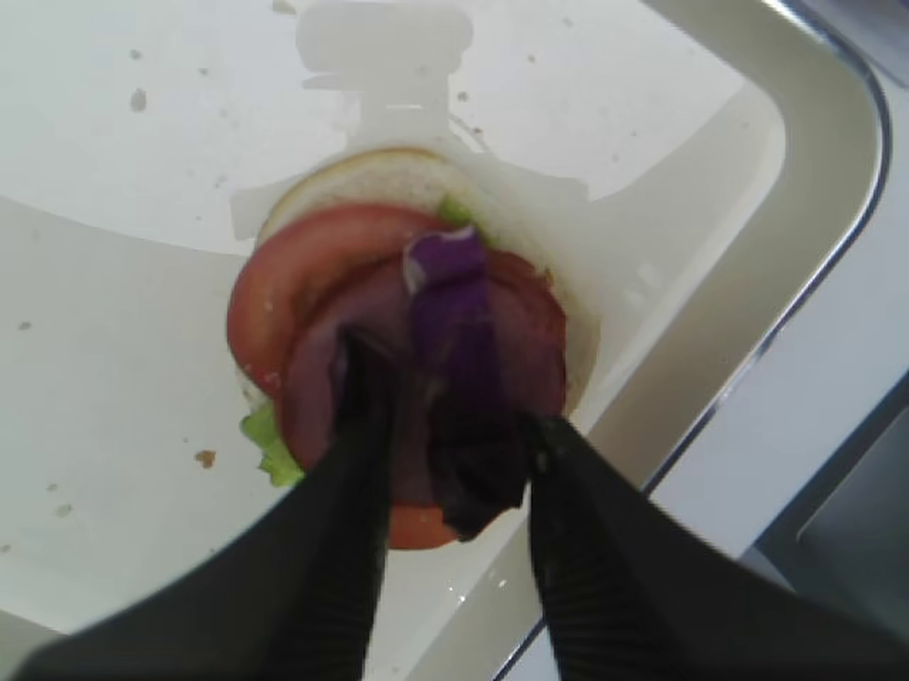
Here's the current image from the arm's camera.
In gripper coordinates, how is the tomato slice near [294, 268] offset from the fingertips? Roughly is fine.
Move 35 mm to the left, 24 mm up and 40 mm forward.
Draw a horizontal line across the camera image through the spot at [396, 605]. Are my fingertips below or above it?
In the camera image, the fingertips are above the spot at [396, 605].
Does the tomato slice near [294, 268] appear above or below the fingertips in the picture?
The tomato slice near [294, 268] appears above the fingertips in the picture.
